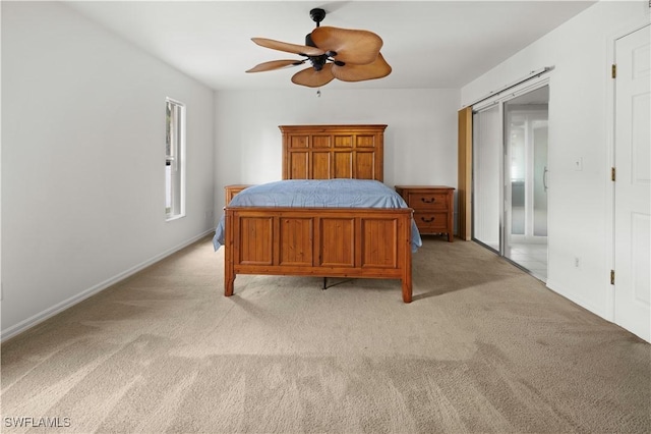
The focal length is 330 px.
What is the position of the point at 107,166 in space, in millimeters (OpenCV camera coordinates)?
(-1998, -461, 3057)

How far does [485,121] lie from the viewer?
5059 millimetres

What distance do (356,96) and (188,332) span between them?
466 cm

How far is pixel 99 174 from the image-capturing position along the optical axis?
2.96 meters

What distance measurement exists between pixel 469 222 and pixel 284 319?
390cm

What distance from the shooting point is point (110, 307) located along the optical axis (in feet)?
8.59

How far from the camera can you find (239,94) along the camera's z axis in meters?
5.78

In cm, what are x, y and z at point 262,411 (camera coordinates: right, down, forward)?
(-27, 85, 147)

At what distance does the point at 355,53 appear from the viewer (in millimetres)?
2404

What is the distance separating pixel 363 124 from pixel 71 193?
13.2ft

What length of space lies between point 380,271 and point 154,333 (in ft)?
5.69

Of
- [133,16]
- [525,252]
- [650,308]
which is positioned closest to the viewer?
[650,308]

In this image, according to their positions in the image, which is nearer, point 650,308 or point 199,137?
point 650,308

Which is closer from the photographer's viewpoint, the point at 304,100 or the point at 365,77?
the point at 365,77

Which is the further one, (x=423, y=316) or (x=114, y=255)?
(x=114, y=255)

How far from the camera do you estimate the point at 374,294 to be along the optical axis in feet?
9.62

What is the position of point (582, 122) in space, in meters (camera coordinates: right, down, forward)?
(2.08, -0.76, 2.70)

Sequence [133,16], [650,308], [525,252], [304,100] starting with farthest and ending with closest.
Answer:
1. [304,100]
2. [525,252]
3. [133,16]
4. [650,308]

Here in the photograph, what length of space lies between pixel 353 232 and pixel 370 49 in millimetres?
1398

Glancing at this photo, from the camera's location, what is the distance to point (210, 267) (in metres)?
3.78

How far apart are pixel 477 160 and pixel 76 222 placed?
5.08 m

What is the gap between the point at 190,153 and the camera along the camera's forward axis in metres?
4.98

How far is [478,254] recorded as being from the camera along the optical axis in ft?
14.5
